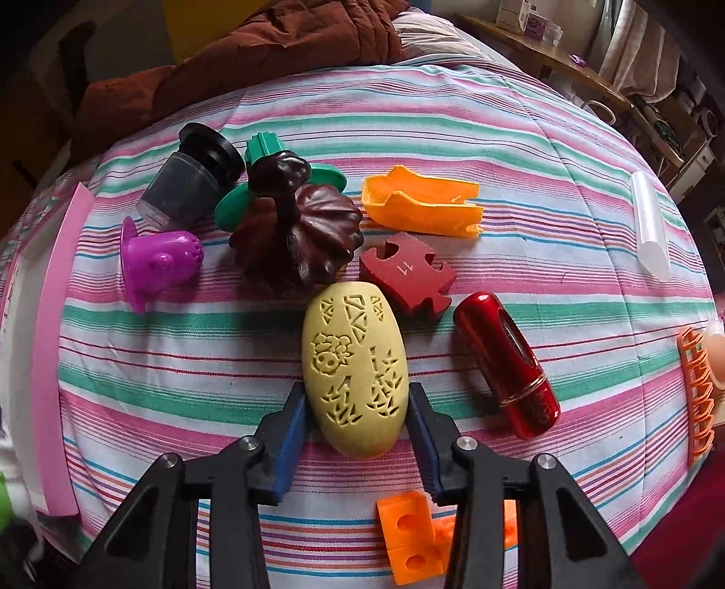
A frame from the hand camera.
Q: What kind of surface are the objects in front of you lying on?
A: A striped, multicoloured cloth.
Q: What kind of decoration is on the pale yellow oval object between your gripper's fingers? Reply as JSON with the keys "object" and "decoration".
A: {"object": "pale yellow oval object", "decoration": "carved or cut-in patterns"}
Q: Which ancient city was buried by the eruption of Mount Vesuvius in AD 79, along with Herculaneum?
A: Pompeii was buried by the eruption along with Herculaneum.
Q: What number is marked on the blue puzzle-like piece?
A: 11, but the piece is red.
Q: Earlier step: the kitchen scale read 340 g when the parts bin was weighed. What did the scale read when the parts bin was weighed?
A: The scale read 340 g.
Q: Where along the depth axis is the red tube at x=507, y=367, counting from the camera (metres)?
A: 0.103
